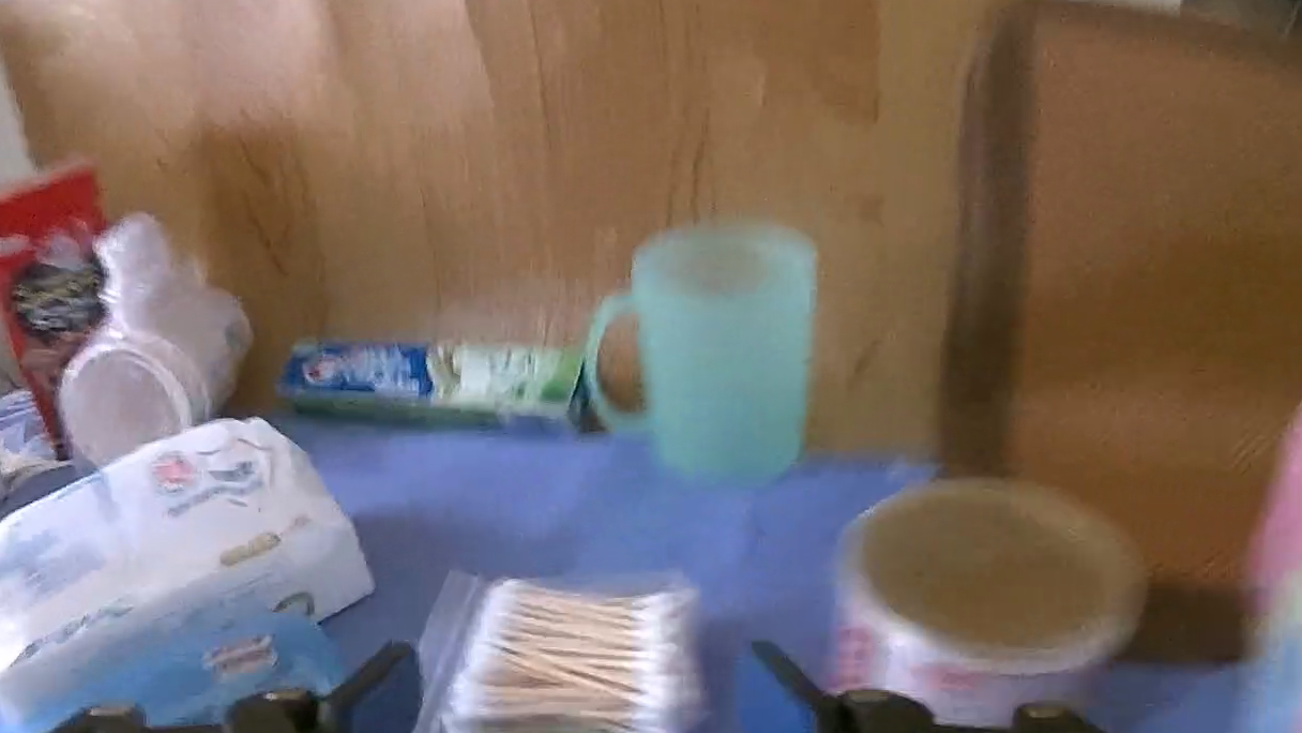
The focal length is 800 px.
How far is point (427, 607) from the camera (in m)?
0.29
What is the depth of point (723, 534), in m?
0.31
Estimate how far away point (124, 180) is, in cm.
50.8
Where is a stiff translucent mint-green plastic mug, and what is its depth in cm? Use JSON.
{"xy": [725, 301], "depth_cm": 30.8}
